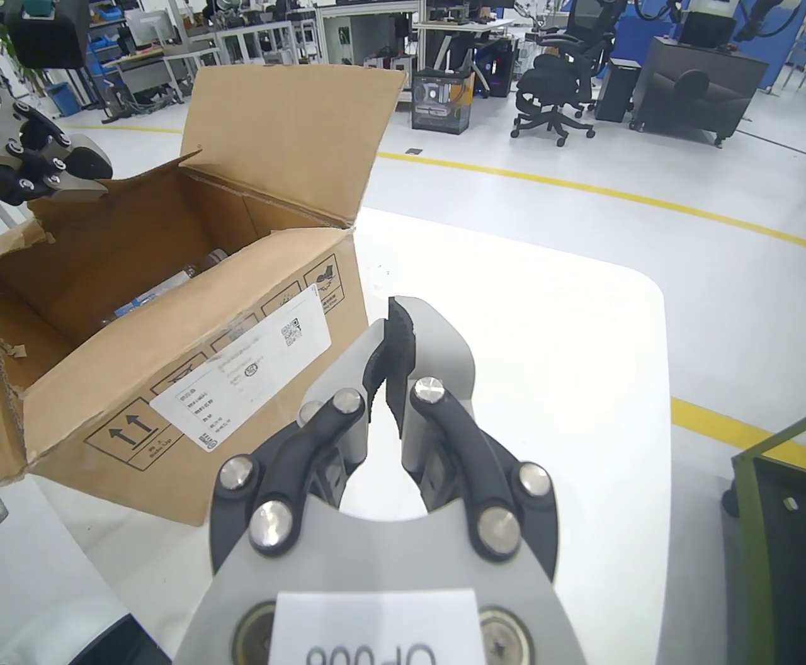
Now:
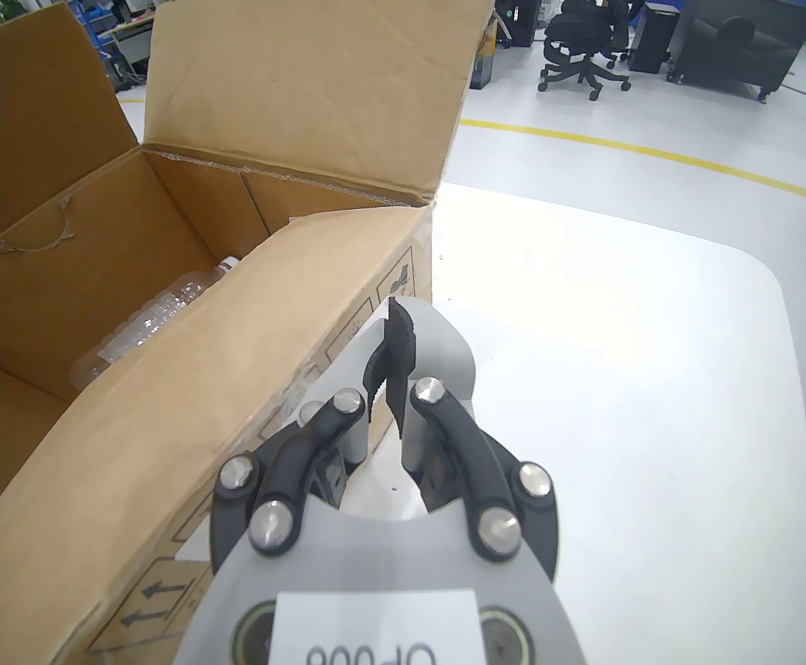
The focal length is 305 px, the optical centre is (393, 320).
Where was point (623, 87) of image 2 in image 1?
[588, 134]
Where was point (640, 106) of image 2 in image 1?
[604, 151]
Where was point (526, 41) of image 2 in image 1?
[502, 92]
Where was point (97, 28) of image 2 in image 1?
[102, 58]
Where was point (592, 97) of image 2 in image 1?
[559, 143]
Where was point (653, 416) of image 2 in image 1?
[535, 392]
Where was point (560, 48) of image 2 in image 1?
[532, 99]
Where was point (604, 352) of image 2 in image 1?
[504, 346]
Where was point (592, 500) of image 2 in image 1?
hidden
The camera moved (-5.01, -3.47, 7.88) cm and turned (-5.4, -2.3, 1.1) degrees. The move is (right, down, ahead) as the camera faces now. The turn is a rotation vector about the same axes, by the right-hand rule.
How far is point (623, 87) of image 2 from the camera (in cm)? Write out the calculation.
Same point in image 1: (588, 134)
Lens distortion: too large to triangulate
Depth ≈ 201.2 cm
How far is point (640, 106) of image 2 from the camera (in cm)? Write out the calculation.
Same point in image 1: (604, 151)
Lens distortion: too large to triangulate
Depth ≈ 187.7 cm
